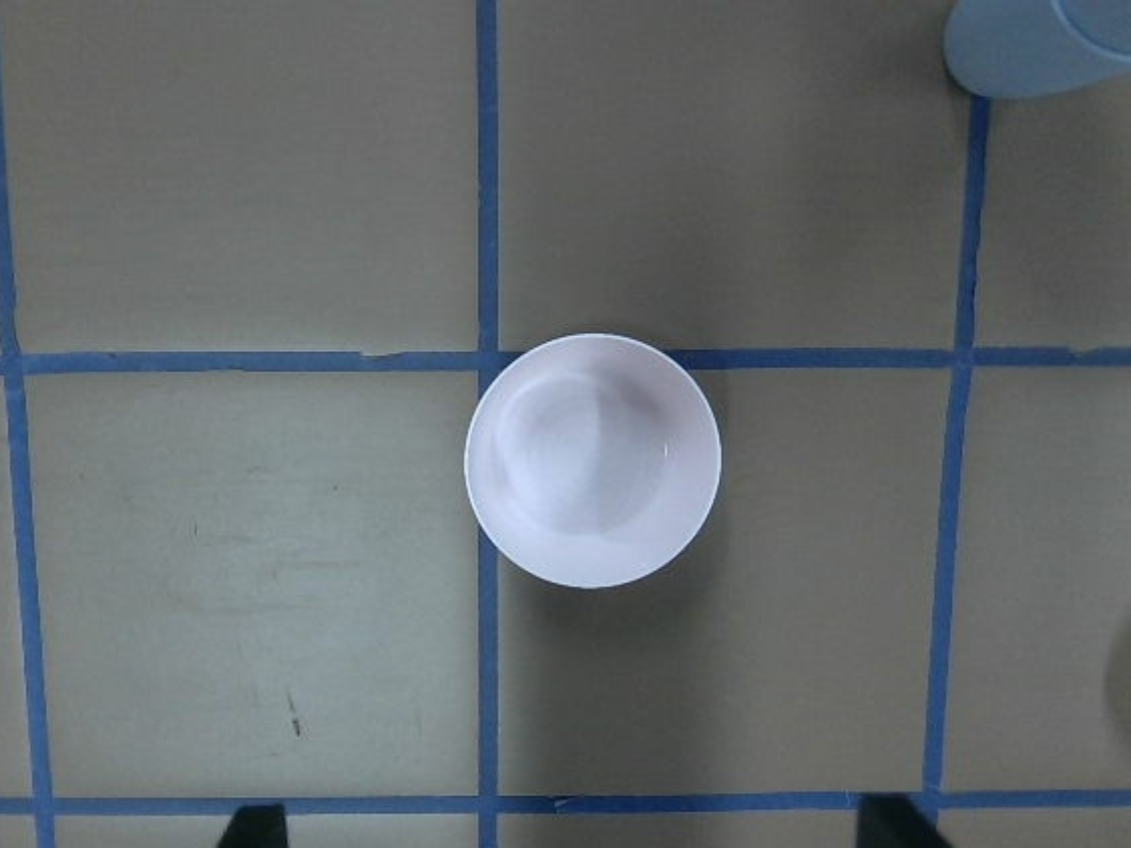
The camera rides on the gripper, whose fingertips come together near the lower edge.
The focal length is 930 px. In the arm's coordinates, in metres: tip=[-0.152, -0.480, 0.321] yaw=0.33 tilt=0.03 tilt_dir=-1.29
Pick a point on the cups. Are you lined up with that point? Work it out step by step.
Cups: at (1043, 45)
Going straight down, the gripper lands at: (519, 514)
Gap right in the image ≈ 0.218 m
Gap up in the image ≈ 0.207 m
Image right, in the arm's axes = (cos(yaw), sin(yaw)) = (cos(0.33), sin(0.33)) = (0.946, 0.324)
Image up, in the arm's axes = (-sin(yaw), cos(yaw)) = (-0.324, 0.946)
Move = gap right × image right + gap up × image up = 0.218 × (0.946, 0.324) + 0.207 × (-0.324, 0.946) = (0.139, 0.266) m
New position = tip + move = (-0.152, -0.480) + (0.139, 0.266) = (-0.013, -0.214) m
Length of the move = √(0.139² + 0.266²) = 0.300 m
Lined up (within 0.02 m)? 0.300 ≥ 0.02, so no
